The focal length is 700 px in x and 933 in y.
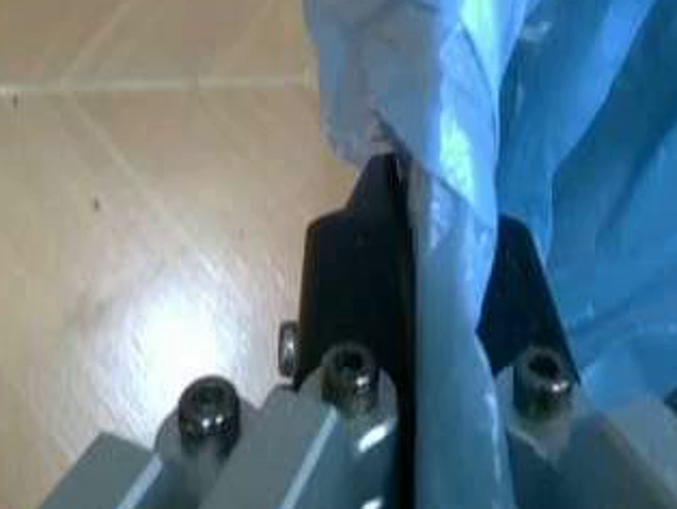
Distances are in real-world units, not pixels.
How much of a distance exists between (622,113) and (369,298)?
147 millimetres

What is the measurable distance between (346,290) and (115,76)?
1.653 feet

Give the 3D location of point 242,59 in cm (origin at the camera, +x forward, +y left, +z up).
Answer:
(57.2, 7.9, 12.2)

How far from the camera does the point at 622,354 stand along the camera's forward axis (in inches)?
9.29

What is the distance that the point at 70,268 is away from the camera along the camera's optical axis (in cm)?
53.7

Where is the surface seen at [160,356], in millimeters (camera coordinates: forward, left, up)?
(533, 134, -57)

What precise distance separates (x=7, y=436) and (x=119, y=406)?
0.081m

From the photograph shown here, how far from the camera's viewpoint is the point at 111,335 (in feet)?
1.749

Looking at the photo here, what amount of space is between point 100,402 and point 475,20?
0.474m

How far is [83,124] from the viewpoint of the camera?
1.816ft

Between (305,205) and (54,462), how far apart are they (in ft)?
0.764

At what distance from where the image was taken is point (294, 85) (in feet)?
1.878

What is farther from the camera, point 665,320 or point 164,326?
point 164,326

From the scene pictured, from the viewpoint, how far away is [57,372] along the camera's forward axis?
526mm

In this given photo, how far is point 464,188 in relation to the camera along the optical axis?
0.340 ft

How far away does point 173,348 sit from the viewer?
535 mm

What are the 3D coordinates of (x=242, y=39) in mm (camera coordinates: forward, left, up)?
(575, 80, 135)

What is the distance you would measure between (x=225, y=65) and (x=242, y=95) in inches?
0.96

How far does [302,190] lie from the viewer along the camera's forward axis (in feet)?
1.836
